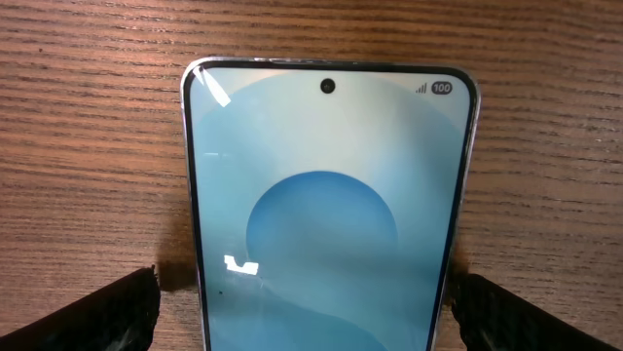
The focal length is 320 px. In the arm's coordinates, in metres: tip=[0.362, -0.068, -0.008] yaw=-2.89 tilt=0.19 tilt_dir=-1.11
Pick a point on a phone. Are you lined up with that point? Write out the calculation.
Phone: at (326, 214)
Going straight down, the gripper lands at: (308, 288)
Error right in the picture ~ 0.005 m
Error up in the picture ~ 0.024 m
Picture right, in the arm's axes = (cos(yaw), sin(yaw)) = (cos(-2.89), sin(-2.89)) = (-0.969, -0.249)
Picture up, in the arm's axes = (-sin(yaw), cos(yaw)) = (0.249, -0.969)
Move = error right * picture right + error up * picture up = 0.005 * (-0.969, -0.249) + 0.024 * (0.249, -0.969) = (0.001, -0.025) m
New position = tip + move = (0.362, -0.068) + (0.001, -0.025) = (0.363, -0.093) m
Distance to move = sqrt(0.001**2 + (-0.025)**2) = 0.025 m
Lined up (within 0.02 m)? 0.025 >= 0.02, so no
